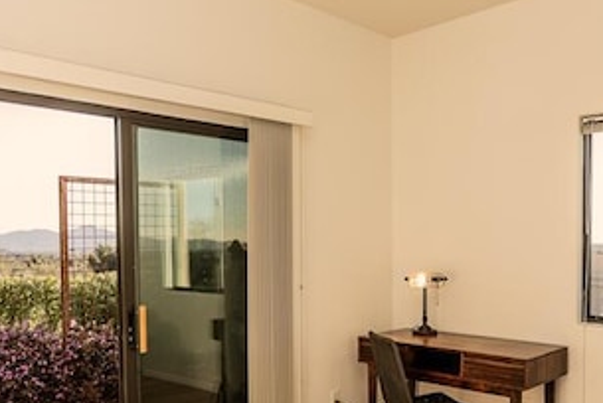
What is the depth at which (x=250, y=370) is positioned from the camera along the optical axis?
11.2 feet

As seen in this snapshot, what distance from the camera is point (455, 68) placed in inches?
159

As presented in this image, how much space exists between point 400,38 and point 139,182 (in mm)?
2218

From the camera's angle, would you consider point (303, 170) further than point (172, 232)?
Yes

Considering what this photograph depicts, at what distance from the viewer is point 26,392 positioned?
4396 millimetres

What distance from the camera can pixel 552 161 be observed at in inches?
137

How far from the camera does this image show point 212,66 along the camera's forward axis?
3431mm

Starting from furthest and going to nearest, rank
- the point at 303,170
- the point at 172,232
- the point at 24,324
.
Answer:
the point at 24,324 > the point at 303,170 > the point at 172,232

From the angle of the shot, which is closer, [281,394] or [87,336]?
[281,394]

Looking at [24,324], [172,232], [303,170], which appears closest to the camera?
[172,232]

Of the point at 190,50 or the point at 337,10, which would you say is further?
the point at 337,10

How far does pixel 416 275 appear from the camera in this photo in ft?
13.0

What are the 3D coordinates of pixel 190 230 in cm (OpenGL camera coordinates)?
(-57, -16, -332)

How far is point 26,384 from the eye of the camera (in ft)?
14.5

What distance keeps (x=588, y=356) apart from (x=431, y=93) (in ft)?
6.50

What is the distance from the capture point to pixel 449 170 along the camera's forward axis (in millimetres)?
4021

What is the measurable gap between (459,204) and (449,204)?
0.08 meters

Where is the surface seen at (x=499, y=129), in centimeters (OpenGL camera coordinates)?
(124, 44, -376)

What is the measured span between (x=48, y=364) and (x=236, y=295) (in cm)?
186

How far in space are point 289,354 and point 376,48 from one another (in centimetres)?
218

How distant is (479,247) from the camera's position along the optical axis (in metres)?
3.81

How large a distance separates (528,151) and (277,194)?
59.8 inches

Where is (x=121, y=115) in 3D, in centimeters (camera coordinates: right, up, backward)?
(-83, 39, -307)
